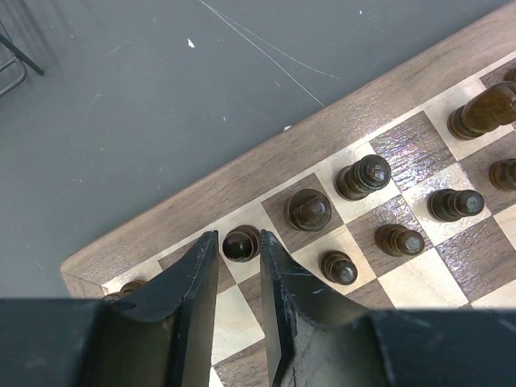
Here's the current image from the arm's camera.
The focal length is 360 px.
<question>If the photo were flipped vertically, which side would the dark pawn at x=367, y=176 be on, right or left?</question>
<answer>right</answer>
<question>From the wrist camera's view, which side of the dark pawn faces toward the gripper: left or right?</question>
<answer>left</answer>
